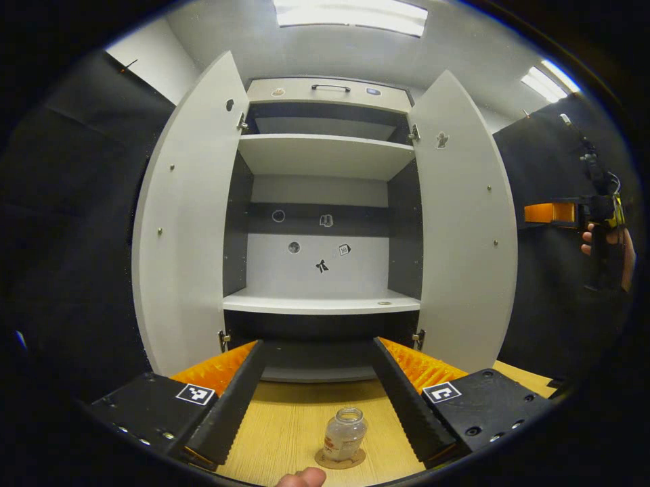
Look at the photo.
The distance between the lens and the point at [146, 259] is 17 cm.
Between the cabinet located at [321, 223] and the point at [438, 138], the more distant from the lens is the cabinet located at [321, 223].
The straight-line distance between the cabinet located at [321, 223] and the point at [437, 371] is 64 cm.
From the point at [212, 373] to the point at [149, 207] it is 20 cm.
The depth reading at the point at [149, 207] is 17 cm.
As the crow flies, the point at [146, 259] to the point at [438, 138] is 55 cm.
